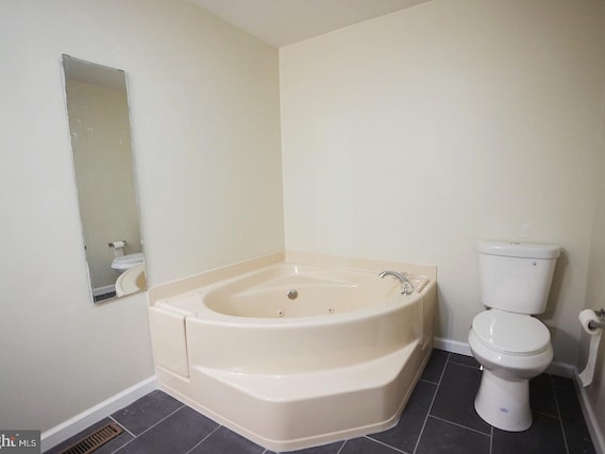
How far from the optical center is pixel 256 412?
1350mm

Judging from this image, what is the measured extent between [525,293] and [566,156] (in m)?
0.80

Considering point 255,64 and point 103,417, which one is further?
point 255,64

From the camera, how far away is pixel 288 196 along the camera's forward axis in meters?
2.66

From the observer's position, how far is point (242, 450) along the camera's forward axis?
1349 mm

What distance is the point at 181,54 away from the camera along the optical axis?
181 cm

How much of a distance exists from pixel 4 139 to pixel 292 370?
1.59m

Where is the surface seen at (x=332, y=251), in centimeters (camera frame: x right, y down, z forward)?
(26, 21, 249)

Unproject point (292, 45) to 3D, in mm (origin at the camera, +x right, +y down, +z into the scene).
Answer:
(-76, -1496, 2424)

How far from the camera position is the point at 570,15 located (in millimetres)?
1533

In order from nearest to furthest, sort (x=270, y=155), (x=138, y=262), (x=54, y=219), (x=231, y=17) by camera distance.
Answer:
1. (x=54, y=219)
2. (x=138, y=262)
3. (x=231, y=17)
4. (x=270, y=155)

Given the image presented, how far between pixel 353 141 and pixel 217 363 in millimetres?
1750

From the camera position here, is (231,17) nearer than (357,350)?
No

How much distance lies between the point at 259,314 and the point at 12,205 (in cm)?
151

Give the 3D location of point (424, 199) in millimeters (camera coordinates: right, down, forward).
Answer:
(856, -192, 2040)

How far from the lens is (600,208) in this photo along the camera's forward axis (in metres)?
1.49

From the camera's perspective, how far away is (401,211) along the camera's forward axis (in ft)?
7.00

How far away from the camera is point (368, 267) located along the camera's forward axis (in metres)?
2.32

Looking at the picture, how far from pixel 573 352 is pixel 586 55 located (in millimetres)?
1662

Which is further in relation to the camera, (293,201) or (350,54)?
(293,201)

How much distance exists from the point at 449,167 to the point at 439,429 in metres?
1.50

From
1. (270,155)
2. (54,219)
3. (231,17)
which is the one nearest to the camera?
(54,219)

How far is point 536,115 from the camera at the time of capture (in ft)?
5.46
